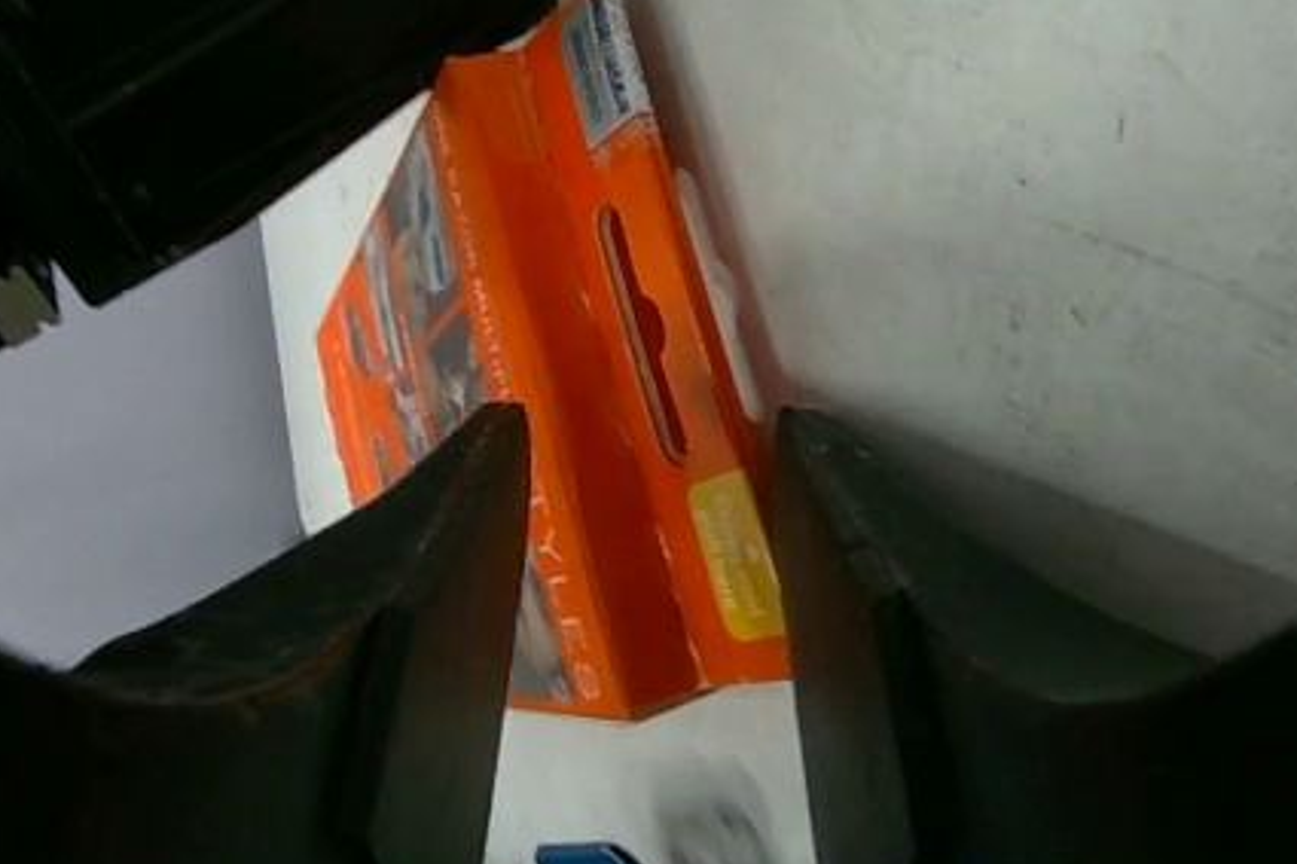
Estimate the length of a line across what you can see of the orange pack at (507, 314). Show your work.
Actual span ≈ 9.1 cm
Opposite edges: (436, 82), (630, 715)
Span in the image = √((630 − 436)² + (715 − 82)²) = 662 px
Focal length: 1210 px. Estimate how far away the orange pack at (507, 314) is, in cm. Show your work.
Distance = focal length × actual span ÷ span in the image = 1210 × 9.1 ÷ 662 = 16.6 cm
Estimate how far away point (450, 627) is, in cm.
9.8
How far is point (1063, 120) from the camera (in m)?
0.103
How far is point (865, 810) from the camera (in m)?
0.082
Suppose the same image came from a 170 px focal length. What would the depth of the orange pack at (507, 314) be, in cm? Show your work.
Distance = focal length × actual span ÷ span in the image = 170 × 9.1 ÷ 662 = 2.3 cm
